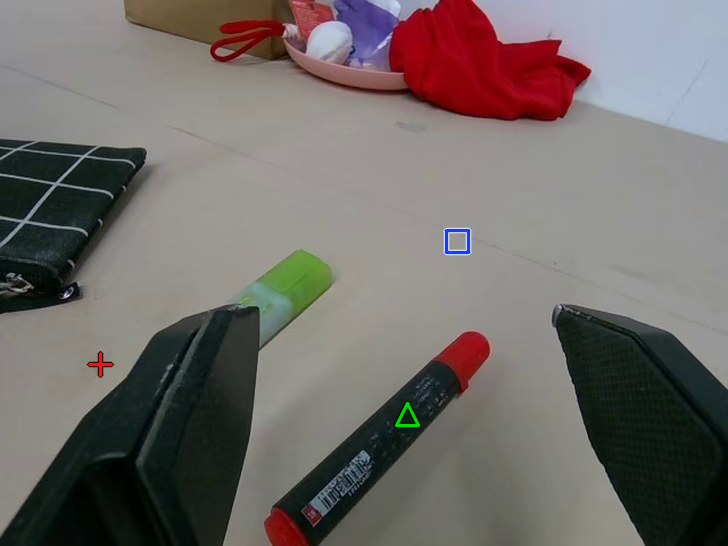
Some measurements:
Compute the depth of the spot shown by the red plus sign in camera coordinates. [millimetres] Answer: Approx. 184 millimetres
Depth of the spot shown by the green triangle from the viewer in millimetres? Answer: Approx. 159 millimetres
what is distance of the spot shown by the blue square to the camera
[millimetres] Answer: Approx. 291 millimetres
